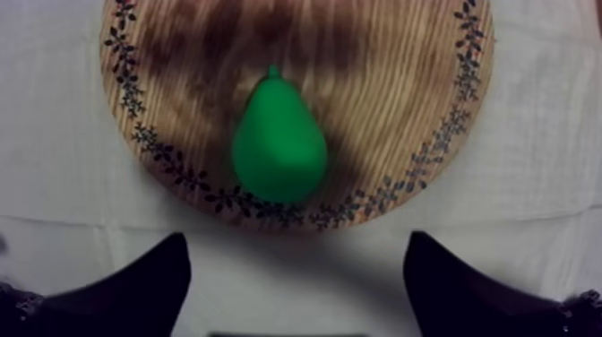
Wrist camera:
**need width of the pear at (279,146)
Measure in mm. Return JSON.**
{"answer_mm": 57}

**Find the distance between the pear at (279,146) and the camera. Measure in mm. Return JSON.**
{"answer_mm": 206}

